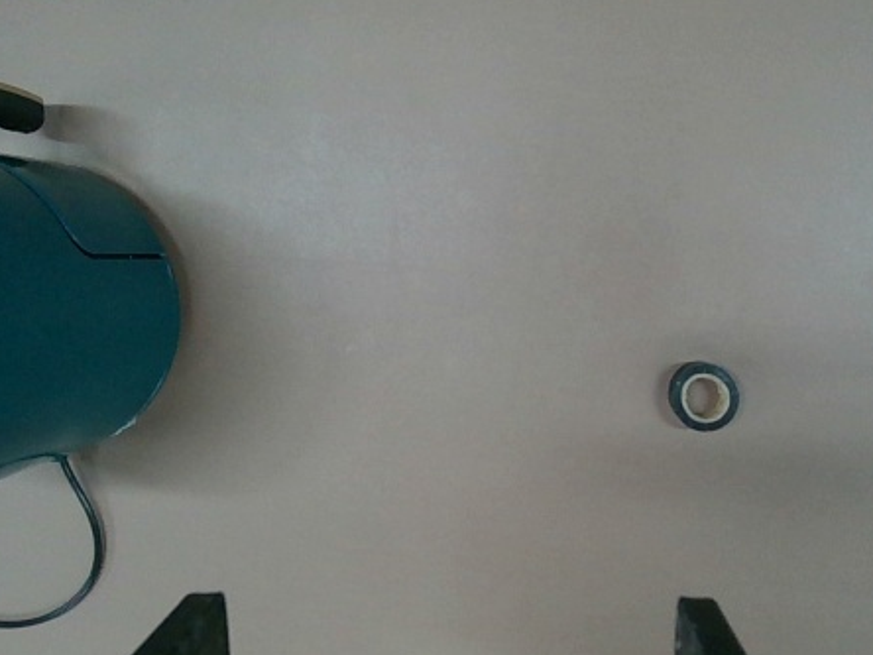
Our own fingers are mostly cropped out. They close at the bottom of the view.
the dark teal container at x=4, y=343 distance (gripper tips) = 36.5 centimetres.
